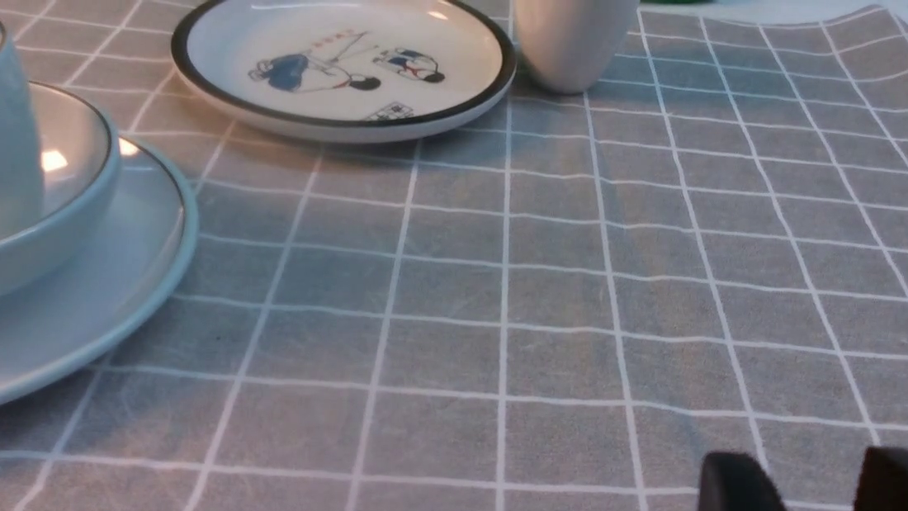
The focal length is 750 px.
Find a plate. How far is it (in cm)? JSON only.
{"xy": [333, 71], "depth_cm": 43.8}
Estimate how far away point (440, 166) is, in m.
0.389
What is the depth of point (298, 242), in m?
0.332
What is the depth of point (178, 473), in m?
0.243
